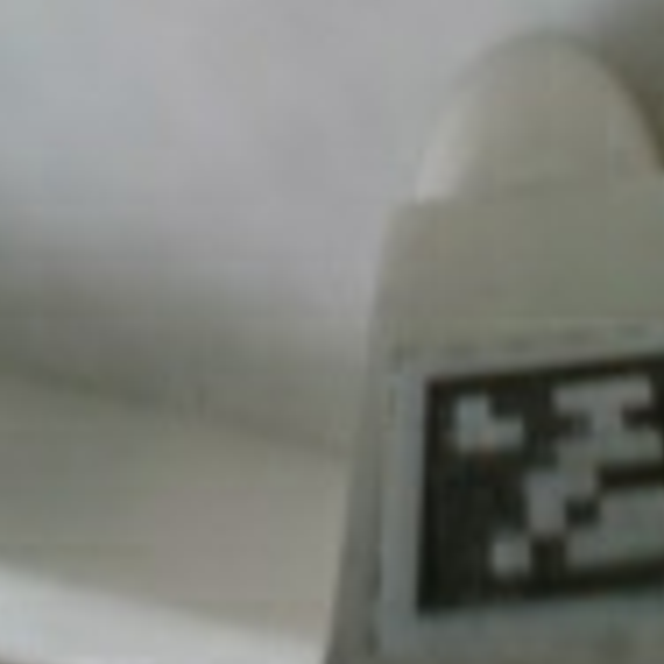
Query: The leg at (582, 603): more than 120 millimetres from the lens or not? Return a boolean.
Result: False
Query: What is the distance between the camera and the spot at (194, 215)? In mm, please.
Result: I'd estimate 141 millimetres.
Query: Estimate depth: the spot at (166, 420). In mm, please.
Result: About 146 millimetres.
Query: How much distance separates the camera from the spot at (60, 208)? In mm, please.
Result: Looks like 143 millimetres.
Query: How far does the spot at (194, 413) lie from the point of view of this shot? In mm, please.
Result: Somewhere near 146 millimetres.
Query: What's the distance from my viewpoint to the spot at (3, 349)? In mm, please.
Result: About 148 millimetres.
